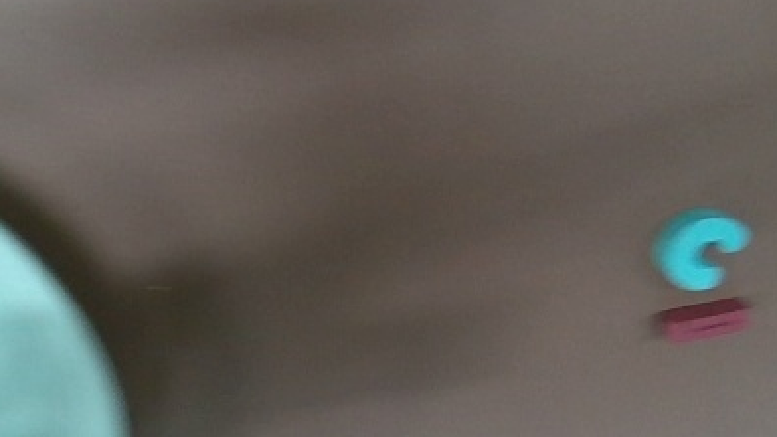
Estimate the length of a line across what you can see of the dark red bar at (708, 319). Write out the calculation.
True size ≈ 2.8 cm
Edge pixels: (663, 328), (748, 312)
Size in pixels = √((748 - 663)² + (328 - 312)²) = 86 px
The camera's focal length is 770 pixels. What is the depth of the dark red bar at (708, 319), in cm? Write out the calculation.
Distance from the camera = focal length × true size / size in pixels = 770 × 2.8 / 86 = 25.1 cm
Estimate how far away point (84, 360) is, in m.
0.211
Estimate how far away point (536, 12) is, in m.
0.210
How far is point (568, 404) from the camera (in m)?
0.264
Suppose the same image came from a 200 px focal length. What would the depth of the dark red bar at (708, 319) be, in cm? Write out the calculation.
Distance from the camera = focal length × true size / size in pixels = 200 × 2.8 / 86 = 6.5 cm
